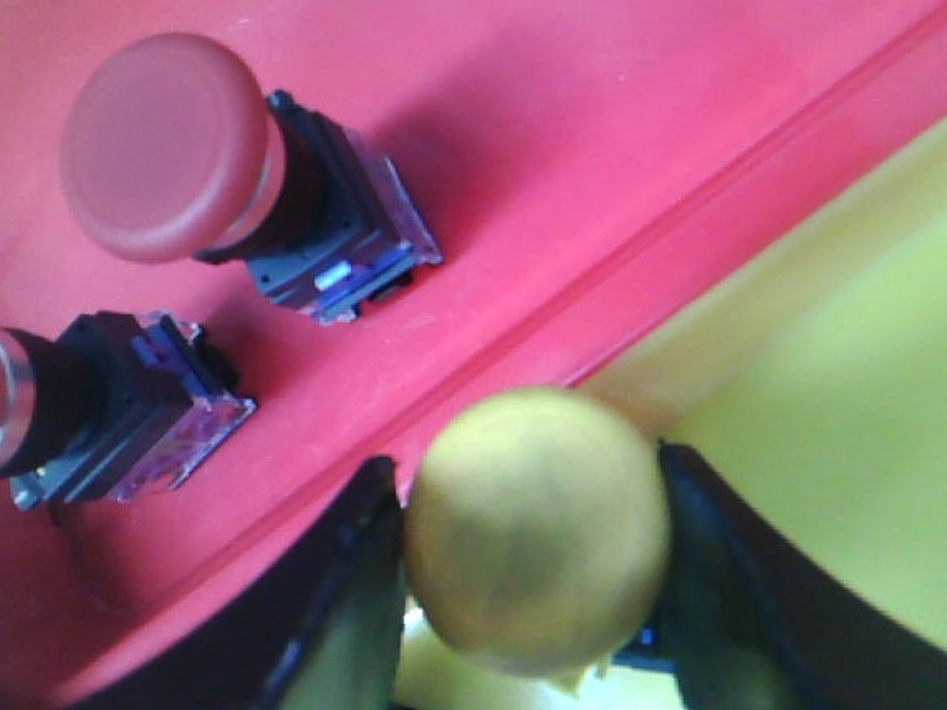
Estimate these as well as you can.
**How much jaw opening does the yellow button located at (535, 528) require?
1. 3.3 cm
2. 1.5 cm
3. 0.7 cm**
1

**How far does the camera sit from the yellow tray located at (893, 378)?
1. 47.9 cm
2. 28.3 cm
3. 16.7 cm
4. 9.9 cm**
3

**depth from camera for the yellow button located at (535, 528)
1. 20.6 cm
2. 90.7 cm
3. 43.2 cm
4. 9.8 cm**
4

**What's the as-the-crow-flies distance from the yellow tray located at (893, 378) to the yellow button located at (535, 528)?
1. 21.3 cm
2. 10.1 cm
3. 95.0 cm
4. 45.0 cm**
2

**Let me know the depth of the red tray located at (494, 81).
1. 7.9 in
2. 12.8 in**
1

